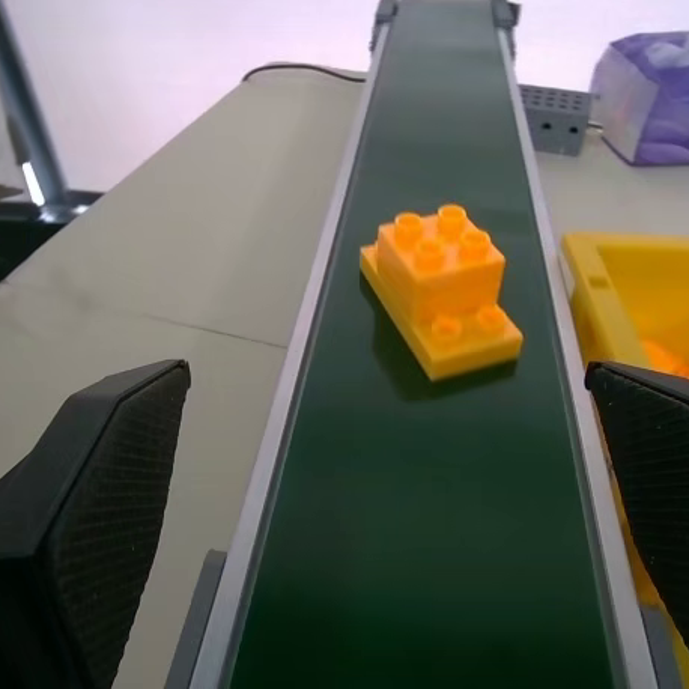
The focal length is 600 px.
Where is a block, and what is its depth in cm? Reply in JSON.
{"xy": [441, 283], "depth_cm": 17.9}
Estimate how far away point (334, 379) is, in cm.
18.1
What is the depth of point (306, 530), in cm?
14.2
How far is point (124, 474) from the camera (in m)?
0.07
